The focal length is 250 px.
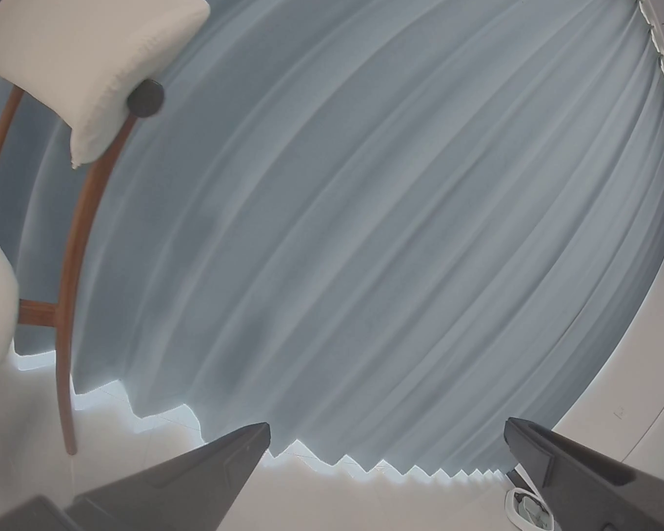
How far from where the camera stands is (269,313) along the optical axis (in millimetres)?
548

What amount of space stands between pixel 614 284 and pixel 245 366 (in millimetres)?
1636

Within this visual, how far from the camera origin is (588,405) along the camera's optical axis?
1.081m

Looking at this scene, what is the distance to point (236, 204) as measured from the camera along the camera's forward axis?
42.3 cm

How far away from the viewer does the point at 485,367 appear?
74.8 cm

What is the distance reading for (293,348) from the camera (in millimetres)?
620

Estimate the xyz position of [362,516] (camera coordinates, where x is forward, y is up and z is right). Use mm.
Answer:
(591, -829, 59)

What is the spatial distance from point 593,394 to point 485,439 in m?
1.223

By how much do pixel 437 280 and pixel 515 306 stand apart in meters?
0.385

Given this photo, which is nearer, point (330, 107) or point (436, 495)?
point (330, 107)

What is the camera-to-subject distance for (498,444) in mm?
980

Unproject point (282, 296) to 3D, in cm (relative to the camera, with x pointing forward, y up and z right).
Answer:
(54.1, -6.3, -10.7)

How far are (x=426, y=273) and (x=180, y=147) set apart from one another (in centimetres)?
56.6

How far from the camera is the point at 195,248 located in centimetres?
44.8

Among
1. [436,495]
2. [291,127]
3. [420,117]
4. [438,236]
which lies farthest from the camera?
[436,495]

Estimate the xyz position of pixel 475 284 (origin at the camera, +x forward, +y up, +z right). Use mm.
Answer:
(627, -45, 396)

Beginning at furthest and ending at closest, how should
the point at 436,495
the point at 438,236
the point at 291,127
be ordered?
1. the point at 436,495
2. the point at 438,236
3. the point at 291,127

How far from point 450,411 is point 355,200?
0.841 meters

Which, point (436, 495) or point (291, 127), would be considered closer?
point (291, 127)

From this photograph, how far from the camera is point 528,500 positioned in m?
0.917

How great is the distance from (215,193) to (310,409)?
0.567 m

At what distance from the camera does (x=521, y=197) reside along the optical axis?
58.8 centimetres

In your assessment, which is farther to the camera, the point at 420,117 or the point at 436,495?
the point at 436,495
